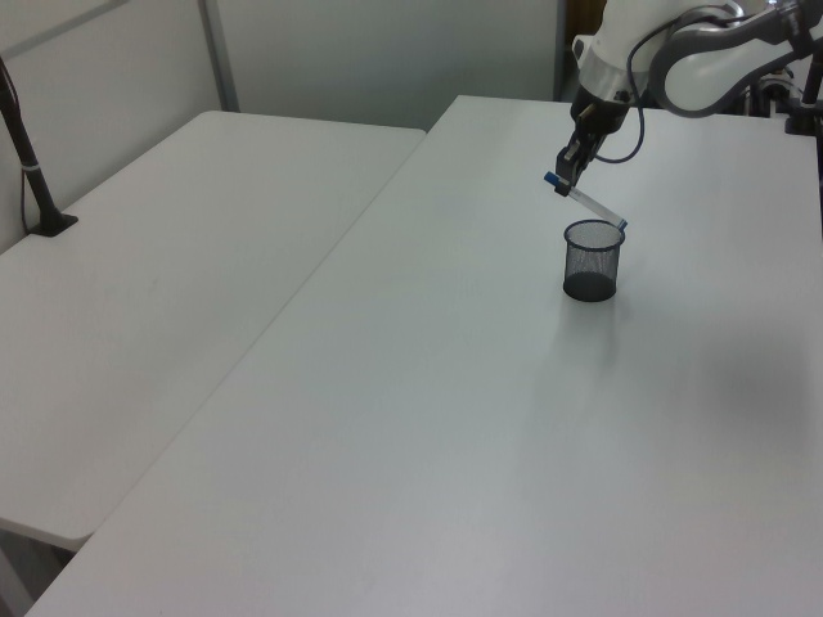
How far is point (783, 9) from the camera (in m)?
0.825
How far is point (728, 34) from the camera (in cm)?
85.7
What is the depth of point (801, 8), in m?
0.816
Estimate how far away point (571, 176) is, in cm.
111.7
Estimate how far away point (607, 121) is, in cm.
105.4
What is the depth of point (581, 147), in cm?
108.3
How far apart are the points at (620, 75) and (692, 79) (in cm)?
13.3
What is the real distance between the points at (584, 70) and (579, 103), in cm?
4.7
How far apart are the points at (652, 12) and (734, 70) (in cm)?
13.2
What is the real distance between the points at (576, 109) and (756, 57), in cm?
26.3
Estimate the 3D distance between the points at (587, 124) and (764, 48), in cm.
26.2
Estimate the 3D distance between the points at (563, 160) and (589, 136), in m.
0.047
